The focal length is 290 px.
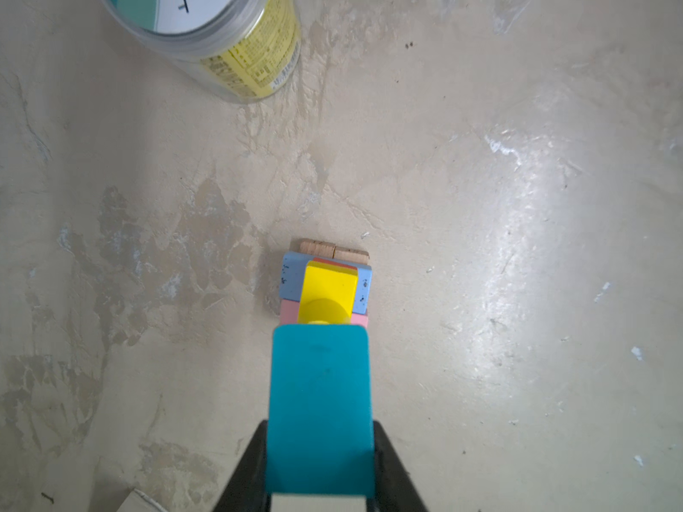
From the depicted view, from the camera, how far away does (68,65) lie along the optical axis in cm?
20.3

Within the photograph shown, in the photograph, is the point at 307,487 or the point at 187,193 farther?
the point at 187,193

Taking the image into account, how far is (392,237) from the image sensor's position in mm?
215

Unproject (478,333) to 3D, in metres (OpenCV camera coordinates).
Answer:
(0.101, 0.054, 0.224)

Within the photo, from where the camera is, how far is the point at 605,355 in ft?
0.731

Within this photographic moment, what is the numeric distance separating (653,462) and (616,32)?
0.923 feet

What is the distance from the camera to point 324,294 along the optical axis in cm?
16.2

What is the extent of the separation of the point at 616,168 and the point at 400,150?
140 mm

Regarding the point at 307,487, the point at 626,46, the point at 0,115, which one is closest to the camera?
the point at 307,487

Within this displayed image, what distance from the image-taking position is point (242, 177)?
0.212 meters

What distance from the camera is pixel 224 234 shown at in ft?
0.722

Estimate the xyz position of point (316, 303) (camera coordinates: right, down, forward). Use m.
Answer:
(-0.014, 0.024, 0.157)

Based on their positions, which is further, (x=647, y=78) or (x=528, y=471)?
(x=528, y=471)

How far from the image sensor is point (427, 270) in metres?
0.218

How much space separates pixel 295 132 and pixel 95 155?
0.538ft

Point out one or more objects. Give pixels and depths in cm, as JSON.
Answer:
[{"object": "counter", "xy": [502, 354], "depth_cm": 22.6}]

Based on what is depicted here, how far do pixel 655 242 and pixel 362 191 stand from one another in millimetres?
197

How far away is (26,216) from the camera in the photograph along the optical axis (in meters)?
0.225
